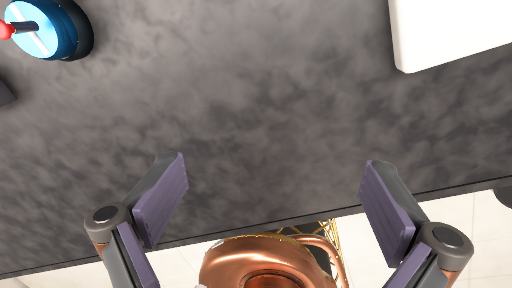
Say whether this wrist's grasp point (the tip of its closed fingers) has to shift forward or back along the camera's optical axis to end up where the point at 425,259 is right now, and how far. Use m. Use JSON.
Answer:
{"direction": "back", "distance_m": 0.055}

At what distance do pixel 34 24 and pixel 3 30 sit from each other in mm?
46

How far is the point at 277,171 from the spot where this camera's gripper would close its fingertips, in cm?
38.3

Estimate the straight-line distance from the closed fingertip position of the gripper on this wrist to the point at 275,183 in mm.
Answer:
403

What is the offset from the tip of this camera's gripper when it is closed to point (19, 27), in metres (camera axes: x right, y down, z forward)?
(-0.314, -0.167, 0.179)

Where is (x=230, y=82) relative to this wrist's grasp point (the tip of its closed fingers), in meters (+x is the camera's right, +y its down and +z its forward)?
(-0.053, -0.125, 0.293)

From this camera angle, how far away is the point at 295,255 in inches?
24.95

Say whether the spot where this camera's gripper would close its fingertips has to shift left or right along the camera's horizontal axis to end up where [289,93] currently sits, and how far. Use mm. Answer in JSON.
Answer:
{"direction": "right", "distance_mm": 51}

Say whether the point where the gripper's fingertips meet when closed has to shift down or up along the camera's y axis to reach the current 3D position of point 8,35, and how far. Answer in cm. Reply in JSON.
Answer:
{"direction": "up", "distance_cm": 15.0}

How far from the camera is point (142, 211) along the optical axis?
3.83 inches

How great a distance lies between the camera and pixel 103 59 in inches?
16.89

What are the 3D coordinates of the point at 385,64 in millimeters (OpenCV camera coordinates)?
(207, -127, 389)

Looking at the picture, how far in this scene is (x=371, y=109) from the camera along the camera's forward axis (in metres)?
0.43

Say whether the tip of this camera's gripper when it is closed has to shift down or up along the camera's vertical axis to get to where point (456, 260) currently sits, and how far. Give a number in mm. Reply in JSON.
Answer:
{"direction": "down", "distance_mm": 20}

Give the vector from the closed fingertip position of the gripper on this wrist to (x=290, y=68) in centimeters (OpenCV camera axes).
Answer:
(4.9, -14.2, 27.1)

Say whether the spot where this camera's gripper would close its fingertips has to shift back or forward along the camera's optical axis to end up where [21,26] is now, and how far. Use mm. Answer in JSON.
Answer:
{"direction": "forward", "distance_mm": 182}

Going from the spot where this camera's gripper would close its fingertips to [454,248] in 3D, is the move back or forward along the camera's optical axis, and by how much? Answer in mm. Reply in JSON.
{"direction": "back", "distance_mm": 57}

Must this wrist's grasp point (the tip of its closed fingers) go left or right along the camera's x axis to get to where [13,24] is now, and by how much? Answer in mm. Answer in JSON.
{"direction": "left", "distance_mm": 316}
